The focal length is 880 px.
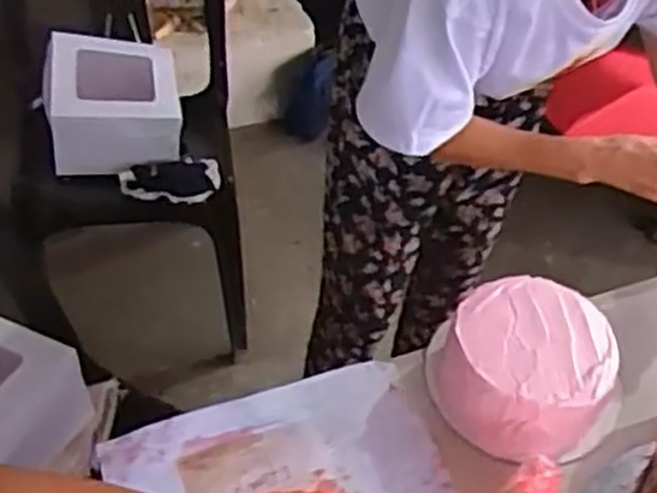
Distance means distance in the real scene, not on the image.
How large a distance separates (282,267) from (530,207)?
0.64 meters

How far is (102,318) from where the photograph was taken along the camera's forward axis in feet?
7.45

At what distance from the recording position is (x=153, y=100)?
1.63 m

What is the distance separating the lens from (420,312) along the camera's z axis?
1.56m

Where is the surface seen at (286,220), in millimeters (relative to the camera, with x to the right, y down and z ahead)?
(-107, -66, 2248)

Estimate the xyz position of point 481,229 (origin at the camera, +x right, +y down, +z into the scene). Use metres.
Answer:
(0.240, -0.027, 1.375)

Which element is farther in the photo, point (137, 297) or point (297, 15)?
point (297, 15)

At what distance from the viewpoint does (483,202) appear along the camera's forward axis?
1.34 metres

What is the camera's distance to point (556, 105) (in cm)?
190.5

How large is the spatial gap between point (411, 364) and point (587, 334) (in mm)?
186

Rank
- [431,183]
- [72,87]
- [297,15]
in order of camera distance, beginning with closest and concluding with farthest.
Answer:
[431,183] → [72,87] → [297,15]

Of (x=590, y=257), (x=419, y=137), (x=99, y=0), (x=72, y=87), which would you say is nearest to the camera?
(x=419, y=137)

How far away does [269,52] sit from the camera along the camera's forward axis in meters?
2.39

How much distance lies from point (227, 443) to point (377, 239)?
47.3 cm

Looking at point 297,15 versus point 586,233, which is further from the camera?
point 297,15

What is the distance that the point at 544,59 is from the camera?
0.93m

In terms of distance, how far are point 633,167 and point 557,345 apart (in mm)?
236

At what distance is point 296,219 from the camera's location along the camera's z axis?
2250 mm

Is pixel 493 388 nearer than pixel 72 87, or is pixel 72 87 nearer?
pixel 493 388

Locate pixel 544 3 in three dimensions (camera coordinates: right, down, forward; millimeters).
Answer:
(206, -232, 831)

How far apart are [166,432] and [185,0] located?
179.7 cm

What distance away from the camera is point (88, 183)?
1.71 m

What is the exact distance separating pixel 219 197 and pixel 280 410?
878mm
